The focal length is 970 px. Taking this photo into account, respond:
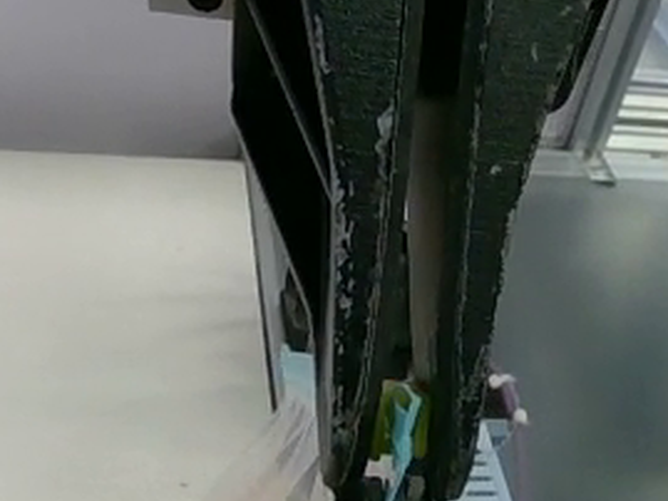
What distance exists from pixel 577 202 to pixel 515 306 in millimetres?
158

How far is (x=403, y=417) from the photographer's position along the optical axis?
4.84 inches

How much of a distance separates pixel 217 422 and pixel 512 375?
19.8cm

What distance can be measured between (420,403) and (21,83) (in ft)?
2.268

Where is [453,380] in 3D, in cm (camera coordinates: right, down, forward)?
(1.6, 1.7, 12.5)

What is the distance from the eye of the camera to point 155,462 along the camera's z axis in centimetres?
53.7

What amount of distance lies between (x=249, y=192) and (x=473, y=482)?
0.287 meters

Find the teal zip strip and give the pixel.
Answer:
(406, 422)

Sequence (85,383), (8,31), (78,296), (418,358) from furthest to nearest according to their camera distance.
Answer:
1. (8,31)
2. (78,296)
3. (85,383)
4. (418,358)

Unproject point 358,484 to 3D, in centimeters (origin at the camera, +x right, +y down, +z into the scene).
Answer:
(0.3, 3.2, 13.1)

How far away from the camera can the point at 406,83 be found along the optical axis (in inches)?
4.78

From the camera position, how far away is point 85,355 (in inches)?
23.34

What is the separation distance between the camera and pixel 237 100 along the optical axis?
174mm

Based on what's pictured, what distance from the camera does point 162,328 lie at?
62.2 cm

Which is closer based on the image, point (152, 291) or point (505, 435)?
point (505, 435)

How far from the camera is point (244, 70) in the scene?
17.3 cm

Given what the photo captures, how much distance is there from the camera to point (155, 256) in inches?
26.59
